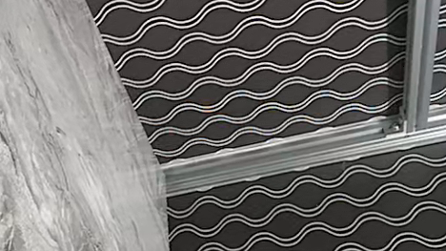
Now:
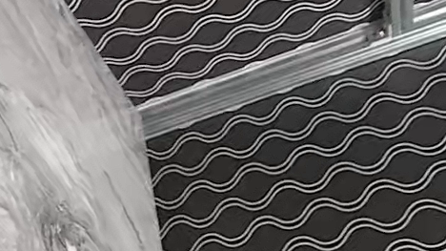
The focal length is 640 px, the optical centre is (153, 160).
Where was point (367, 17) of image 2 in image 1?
[384, 111]
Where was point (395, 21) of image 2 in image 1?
[410, 118]
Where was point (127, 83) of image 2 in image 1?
[155, 142]
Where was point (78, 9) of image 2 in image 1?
[123, 68]
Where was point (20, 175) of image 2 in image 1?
[68, 212]
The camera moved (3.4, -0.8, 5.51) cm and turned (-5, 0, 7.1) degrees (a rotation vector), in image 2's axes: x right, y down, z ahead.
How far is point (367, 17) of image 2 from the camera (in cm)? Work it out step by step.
Same point in image 1: (384, 111)
Lens distortion: small, but non-square pixels can throw off triangulation
Depth ≈ 91.0 cm
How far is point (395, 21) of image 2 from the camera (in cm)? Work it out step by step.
Same point in image 1: (410, 118)
Lens distortion: small, but non-square pixels can throw off triangulation
Depth ≈ 88.4 cm
